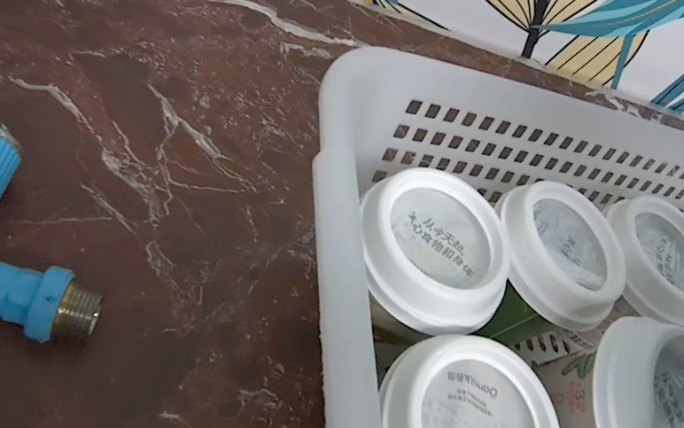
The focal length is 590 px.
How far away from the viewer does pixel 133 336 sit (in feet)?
0.882

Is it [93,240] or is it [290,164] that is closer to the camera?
[93,240]

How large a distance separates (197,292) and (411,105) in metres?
0.132

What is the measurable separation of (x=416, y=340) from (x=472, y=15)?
341mm

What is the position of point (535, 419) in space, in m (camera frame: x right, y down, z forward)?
(0.075, 0.073, 0.226)

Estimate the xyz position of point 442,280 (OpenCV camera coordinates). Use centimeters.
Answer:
(4.3, 2.6, 25.0)

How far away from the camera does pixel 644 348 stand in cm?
23.8

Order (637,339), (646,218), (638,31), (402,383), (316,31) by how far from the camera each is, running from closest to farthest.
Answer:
(402,383), (637,339), (646,218), (316,31), (638,31)

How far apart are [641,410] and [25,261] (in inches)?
10.25

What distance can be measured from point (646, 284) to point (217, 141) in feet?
0.780

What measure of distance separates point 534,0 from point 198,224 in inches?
13.95

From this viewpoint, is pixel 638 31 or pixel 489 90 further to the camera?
pixel 638 31

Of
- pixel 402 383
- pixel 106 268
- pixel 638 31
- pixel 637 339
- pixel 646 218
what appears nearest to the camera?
pixel 402 383

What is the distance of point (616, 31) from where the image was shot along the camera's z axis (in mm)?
531

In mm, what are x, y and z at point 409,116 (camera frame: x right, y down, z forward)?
(33, -44, 281)

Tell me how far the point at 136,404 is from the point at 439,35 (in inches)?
14.64

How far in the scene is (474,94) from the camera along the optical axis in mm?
284

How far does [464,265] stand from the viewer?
25.9 cm

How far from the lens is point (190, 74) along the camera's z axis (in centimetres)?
35.3

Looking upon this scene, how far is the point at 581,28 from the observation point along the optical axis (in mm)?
526

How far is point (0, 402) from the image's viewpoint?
0.238 m

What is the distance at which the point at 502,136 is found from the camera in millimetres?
303

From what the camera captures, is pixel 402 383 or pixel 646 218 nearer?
pixel 402 383
